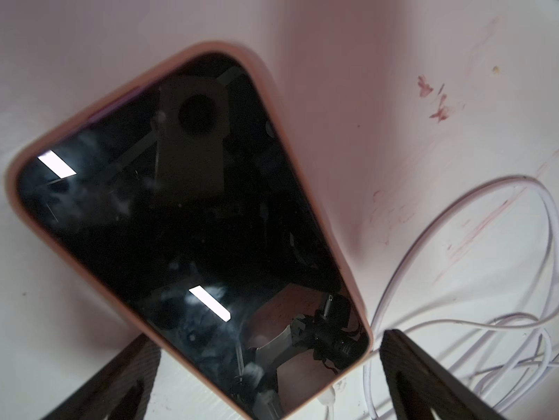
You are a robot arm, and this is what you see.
Which lies at the greater depth: the spot at 538,302 or the pink-cased phone at pixel 191,217? Answer: The spot at 538,302
Which lies at the greater depth: the tabletop at pixel 9,328 or the spot at 532,222? Answer: The spot at 532,222
Which lies at the greater depth: the spot at 167,87 or the spot at 537,242? Answer: The spot at 537,242
Which lies at the greater depth: the spot at 108,22 or the spot at 548,202? Answer: The spot at 548,202
How far does the spot at 522,196 lie from the point of view of this shot? (in cm) Answer: Roughly 14.9 centimeters
